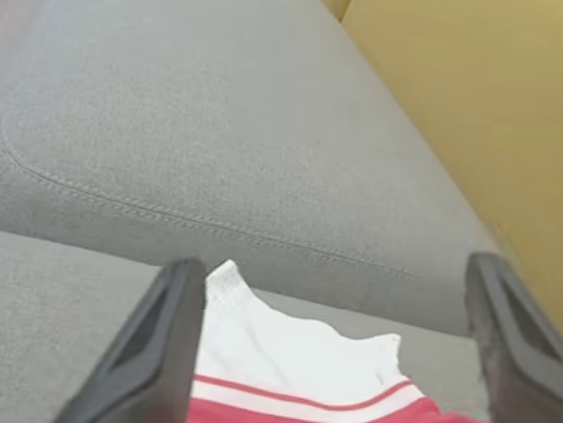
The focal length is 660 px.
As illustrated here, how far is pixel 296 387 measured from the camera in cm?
34.6

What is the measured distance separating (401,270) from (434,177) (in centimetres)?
22.8

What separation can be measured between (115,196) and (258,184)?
129 mm

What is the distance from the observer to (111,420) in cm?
7.6

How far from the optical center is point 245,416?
0.998 ft

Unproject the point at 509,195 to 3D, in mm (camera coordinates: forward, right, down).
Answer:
(815, 289, -20)

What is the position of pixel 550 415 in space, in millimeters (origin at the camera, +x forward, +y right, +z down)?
(73, 31, 24)

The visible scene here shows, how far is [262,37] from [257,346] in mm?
670

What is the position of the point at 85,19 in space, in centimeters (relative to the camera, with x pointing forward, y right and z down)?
(76.7, -21.9, -21.7)

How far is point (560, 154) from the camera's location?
74.9cm

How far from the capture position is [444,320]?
628mm

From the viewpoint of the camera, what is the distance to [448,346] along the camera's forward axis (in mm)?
474

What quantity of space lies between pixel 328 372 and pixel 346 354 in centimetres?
2.2

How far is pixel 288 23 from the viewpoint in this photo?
42.90 inches

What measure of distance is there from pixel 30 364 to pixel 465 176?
0.722 metres

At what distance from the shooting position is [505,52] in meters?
0.911

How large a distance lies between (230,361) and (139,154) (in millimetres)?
265

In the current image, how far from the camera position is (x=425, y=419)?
0.342 m
